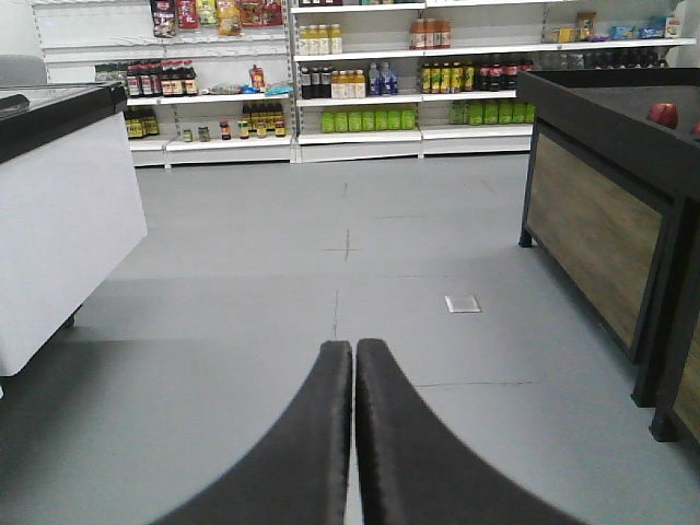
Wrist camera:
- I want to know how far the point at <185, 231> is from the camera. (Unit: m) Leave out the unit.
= 2.85
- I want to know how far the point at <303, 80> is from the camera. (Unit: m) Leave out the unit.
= 3.93
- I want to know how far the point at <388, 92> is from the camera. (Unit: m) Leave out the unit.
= 3.94
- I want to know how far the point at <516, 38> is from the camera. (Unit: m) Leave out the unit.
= 4.02
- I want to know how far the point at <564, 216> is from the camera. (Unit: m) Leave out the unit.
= 1.97
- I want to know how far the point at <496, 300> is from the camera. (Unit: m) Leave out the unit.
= 2.05
